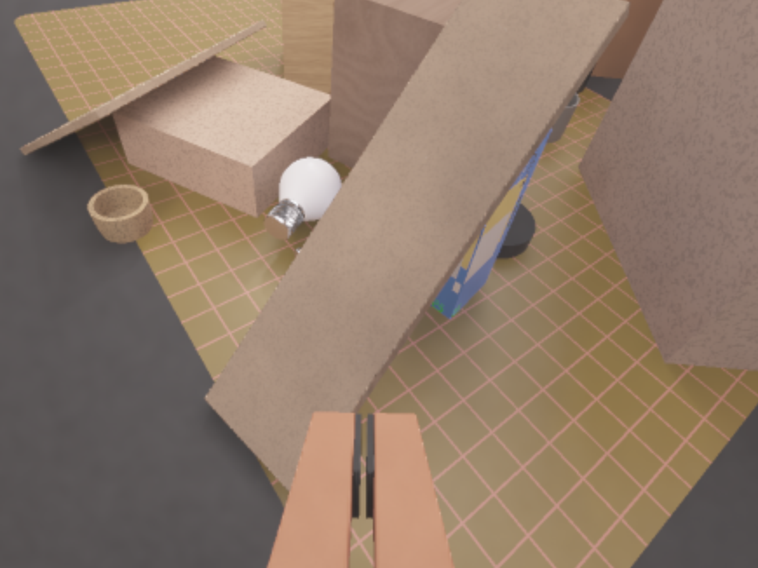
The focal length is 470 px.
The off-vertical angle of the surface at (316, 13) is 0°.
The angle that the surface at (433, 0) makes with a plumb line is 90°.
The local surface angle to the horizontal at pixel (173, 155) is 90°.
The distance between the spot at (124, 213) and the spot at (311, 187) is 11 cm.
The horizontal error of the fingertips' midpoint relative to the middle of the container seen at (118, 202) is 20 cm.
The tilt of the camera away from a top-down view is 40°.
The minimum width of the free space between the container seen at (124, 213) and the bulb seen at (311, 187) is 7 cm.
